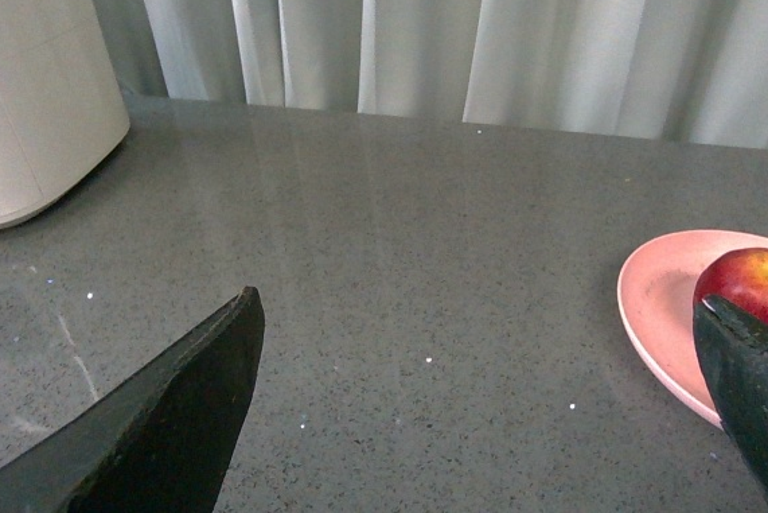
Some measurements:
Question: left/right distance from the fingertips to the apple
A rough figure will do. Tell me briefly.
Answer: 223 mm to the right, approximately.

Question: Where does the plate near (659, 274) sit laterally compared with the fingertips? A rough figure will do. Tell me briefly.
Answer: 194 mm to the right or so.

Question: Suppose you drive the end effector forward by 450 mm. Would you still come up short of the apple? True or false?
Answer: false

Question: 140 mm forward along the gripper axis — would that still leave it short of the plate? True or false?
Answer: true

